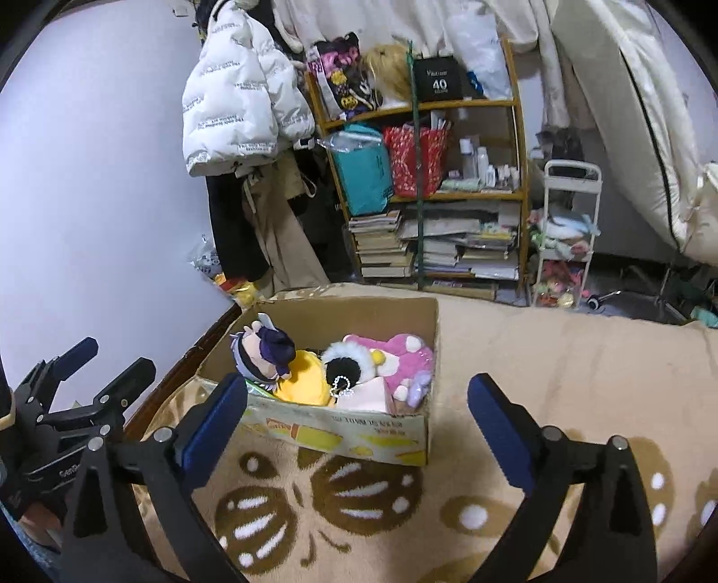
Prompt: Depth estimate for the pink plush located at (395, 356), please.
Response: 31.0 cm.

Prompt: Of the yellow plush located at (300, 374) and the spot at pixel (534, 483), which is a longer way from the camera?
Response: The yellow plush located at (300, 374).

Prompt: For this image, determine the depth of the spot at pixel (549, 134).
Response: 55.5 cm.

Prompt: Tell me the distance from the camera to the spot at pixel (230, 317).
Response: 129.7 cm.

